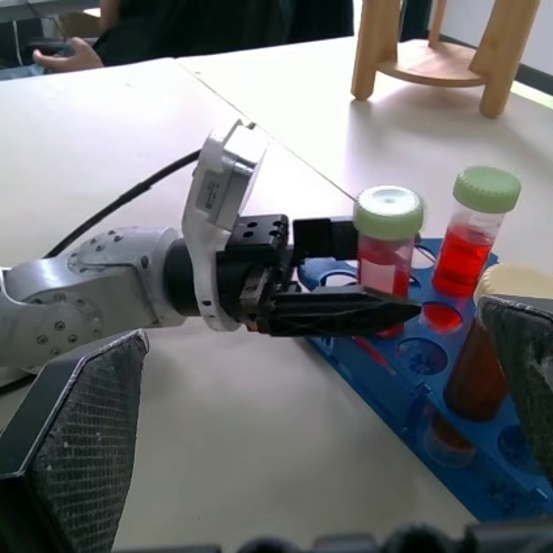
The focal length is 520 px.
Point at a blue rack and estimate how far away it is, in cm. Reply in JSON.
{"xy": [437, 430], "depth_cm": 25.4}
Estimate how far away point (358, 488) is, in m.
0.263
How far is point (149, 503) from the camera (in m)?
0.245
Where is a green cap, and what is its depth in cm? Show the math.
Pixel: (485, 190)
Edge pixels: (456, 179), (517, 199)
Size in pixels = √((517 − 456)² + (199 − 179)²) = 64 px
Real size ≈ 3.1 cm
Depth = focal length × real size / size in pixels = 520 × 3.1 / 64 = 25.2 cm
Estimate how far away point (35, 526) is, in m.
0.062
